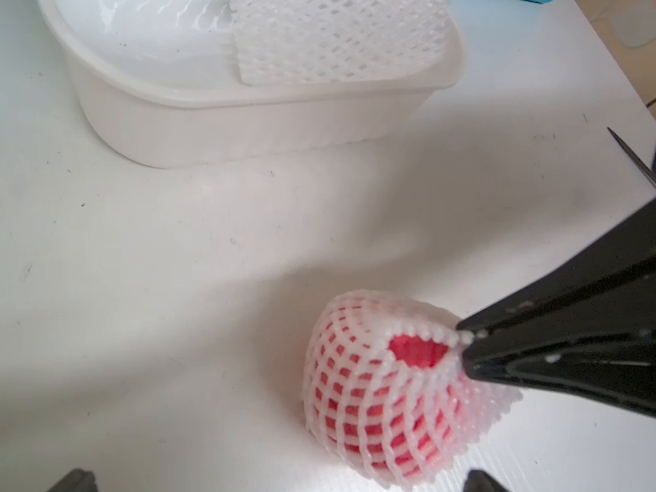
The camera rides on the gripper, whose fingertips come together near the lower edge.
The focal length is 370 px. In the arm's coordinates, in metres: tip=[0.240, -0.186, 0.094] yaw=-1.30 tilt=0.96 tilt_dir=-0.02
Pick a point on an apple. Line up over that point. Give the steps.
Apple: at (417, 350)
Going straight down, the gripper lands at: (210, 476)
Gap right in the image ≈ 0.066 m
Gap up in the image ≈ 0.043 m
Image right, in the arm's axes = (cos(yaw), sin(yaw)) = (cos(-1.30), sin(-1.30)) = (0.267, -0.964)
Image up, in the arm's axes = (-sin(yaw), cos(yaw)) = (0.964, 0.267)
Move = gap right × image right + gap up × image up = 0.066 × (0.267, -0.964) + 0.043 × (0.964, 0.267) = (0.059, -0.052) m
Target = tip + move = (0.240, -0.186) + (0.059, -0.052) = (0.299, -0.238) m
Distance to move = √(0.059² + (-0.052)²) = 0.079 m
Lined up before the move (within 0.02 m)? 0.079 ≥ 0.02, so no
